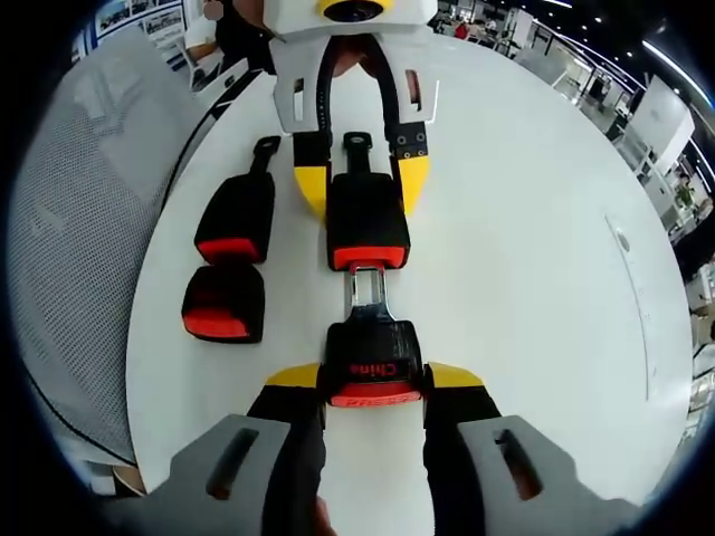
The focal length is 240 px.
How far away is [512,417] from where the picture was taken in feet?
0.179

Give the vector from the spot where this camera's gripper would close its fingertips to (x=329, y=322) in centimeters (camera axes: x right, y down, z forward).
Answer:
(-2.6, -2.9, 1.3)

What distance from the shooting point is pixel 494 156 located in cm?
22.7

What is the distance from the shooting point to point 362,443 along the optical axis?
107mm

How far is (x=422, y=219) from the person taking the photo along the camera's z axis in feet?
0.580

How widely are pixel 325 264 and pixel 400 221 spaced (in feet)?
0.183

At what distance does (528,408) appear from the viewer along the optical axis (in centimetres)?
11.6

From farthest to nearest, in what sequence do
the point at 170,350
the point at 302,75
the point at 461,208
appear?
the point at 461,208 > the point at 170,350 > the point at 302,75

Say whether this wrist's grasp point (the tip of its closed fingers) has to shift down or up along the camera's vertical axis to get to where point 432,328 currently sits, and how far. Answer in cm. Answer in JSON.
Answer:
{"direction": "up", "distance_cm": 2.4}

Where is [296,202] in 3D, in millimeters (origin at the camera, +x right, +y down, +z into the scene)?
(-54, -52, 177)

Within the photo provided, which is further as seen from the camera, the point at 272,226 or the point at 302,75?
the point at 272,226

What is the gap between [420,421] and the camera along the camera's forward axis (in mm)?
114

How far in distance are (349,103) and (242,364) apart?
0.313m

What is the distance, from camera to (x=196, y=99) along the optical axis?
20.1cm

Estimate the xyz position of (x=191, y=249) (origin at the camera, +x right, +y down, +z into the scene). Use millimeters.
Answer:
(-140, -15, 154)

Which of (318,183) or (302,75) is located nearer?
(302,75)

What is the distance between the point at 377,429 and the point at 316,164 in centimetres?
15.9

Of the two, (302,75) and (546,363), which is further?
(546,363)

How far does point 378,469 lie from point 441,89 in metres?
0.479

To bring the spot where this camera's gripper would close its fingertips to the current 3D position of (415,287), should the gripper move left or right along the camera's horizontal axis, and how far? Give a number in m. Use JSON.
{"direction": "right", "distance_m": 0.028}

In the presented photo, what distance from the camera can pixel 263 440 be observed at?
50mm

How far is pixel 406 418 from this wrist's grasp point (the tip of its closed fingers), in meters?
0.033

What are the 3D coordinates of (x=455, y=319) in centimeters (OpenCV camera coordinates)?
(5.8, 3.4, 14.3)

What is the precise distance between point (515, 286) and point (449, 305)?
6.2 cm

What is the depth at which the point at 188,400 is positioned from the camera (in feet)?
0.345

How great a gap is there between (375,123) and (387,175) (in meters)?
0.125

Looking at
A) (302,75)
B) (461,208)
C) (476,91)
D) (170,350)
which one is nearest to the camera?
(302,75)
